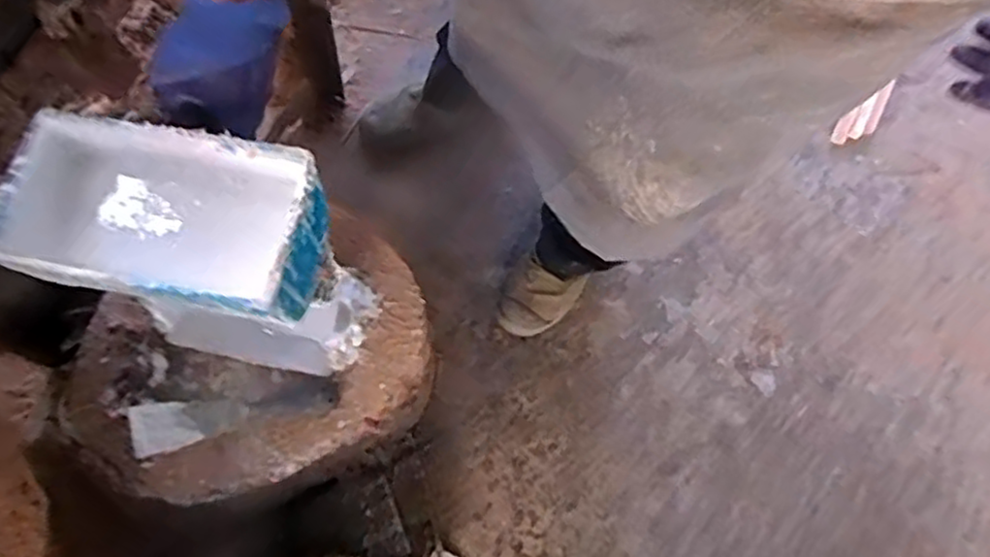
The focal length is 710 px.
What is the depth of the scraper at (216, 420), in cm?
65.7
